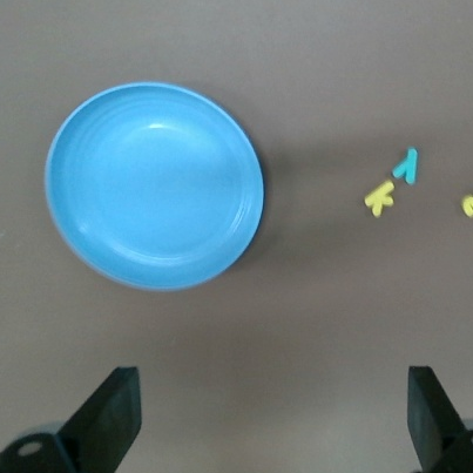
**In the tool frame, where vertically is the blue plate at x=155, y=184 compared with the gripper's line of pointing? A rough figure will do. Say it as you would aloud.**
up by six centimetres

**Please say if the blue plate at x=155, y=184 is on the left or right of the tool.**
left

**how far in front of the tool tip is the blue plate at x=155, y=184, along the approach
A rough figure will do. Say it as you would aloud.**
twenty-eight centimetres

